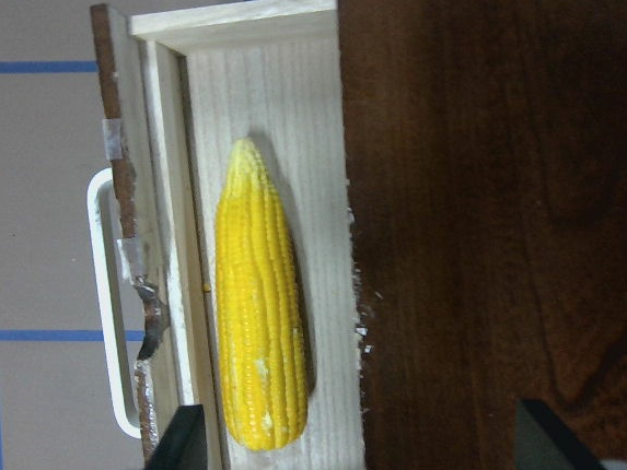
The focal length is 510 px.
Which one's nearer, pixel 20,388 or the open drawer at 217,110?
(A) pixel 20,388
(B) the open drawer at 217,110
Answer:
B
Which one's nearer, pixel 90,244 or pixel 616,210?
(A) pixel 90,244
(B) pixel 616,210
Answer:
B
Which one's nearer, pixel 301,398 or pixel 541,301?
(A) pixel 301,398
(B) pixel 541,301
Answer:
B
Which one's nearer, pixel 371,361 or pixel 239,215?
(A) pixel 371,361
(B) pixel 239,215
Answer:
A
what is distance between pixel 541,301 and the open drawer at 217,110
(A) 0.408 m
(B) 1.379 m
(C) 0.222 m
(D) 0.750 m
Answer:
C
